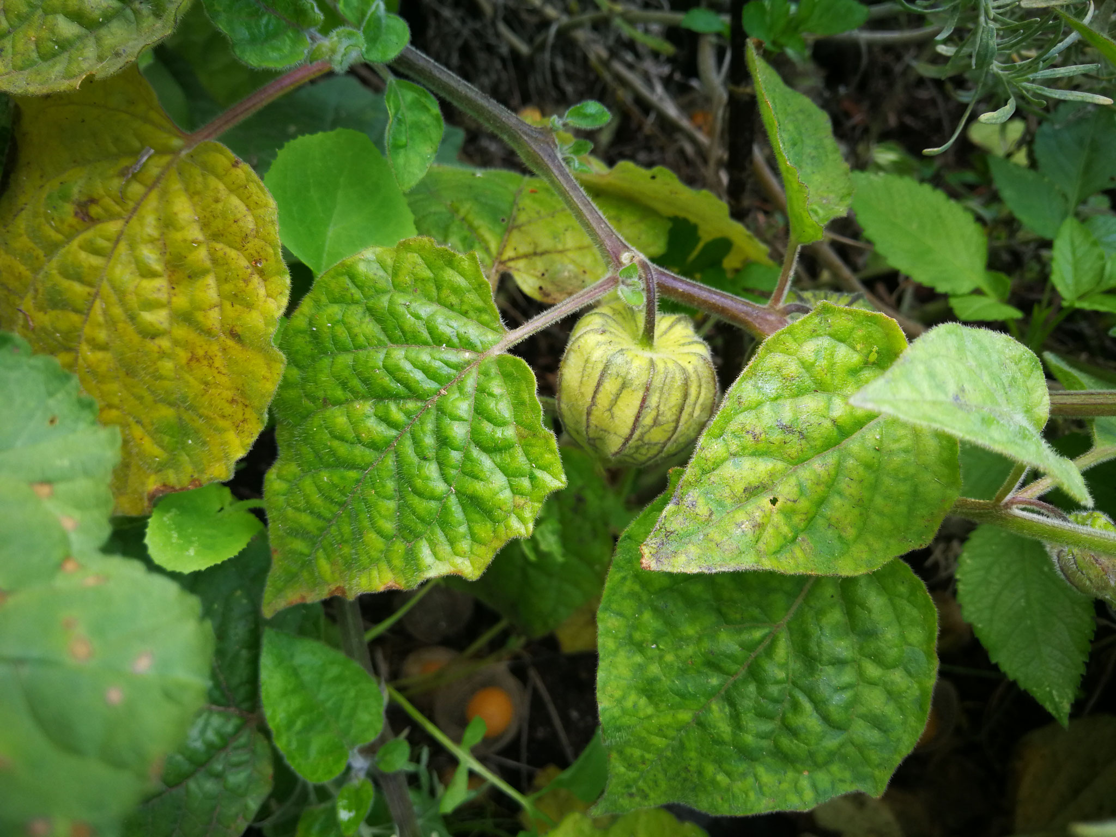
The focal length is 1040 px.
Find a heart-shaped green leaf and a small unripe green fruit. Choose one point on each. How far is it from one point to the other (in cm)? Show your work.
Heart-shaped green leaf: at (402, 430), depth ≈ 18.9 cm
Small unripe green fruit: at (635, 385), depth ≈ 18.9 cm
Difference in the image plane ≈ 4.3 cm
Depth difference = 18.9 - 18.9 = 0.0 cm
Distance = √(difference in the image plane² + depth difference²) = √(4.3² + 0.0²) = 4.3 cm
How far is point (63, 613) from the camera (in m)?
0.14
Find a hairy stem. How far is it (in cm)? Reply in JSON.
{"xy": [576, 198], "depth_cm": 20.6}
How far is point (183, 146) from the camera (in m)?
0.20
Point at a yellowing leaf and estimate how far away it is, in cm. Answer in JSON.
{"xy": [526, 228], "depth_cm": 24.1}
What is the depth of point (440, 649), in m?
0.30
